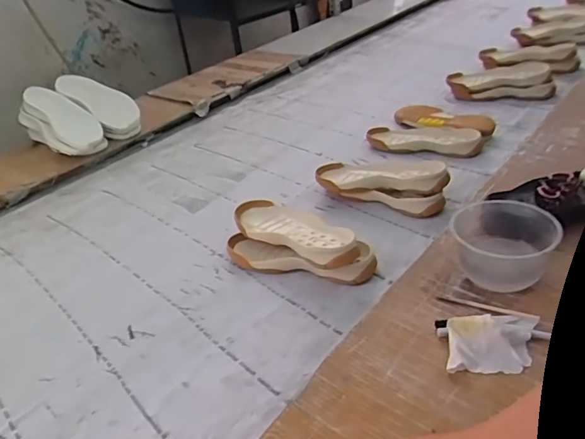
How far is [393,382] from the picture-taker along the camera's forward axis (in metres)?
0.578

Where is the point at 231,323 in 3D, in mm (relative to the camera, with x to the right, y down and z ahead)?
(-88, 150, 731)

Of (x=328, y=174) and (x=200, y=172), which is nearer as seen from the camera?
(x=328, y=174)

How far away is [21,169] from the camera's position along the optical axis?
1.234m

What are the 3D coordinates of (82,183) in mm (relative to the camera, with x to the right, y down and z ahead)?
(-484, -84, 1164)

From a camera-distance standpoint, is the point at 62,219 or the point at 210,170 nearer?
the point at 62,219

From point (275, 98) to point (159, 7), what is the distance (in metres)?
1.576

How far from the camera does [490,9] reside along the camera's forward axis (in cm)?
204.2

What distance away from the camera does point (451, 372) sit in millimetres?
579

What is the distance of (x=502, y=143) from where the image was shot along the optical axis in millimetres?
1097

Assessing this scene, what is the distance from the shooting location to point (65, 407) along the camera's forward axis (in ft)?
2.107

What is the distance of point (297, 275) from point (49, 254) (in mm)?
474

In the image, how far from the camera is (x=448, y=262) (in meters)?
0.745

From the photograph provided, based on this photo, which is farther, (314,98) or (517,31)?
(517,31)

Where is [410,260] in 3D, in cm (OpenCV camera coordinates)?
(18.9, 6.5, 81.0)

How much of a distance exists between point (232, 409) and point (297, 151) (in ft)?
2.318

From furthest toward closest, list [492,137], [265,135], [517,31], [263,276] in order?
[517,31]
[265,135]
[492,137]
[263,276]

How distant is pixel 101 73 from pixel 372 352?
7.938 ft

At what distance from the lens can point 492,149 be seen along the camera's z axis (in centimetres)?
107.9

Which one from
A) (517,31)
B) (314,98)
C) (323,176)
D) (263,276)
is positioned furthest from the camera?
(517,31)

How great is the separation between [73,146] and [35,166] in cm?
11.1

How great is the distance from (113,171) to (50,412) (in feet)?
2.230

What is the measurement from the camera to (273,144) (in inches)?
48.48
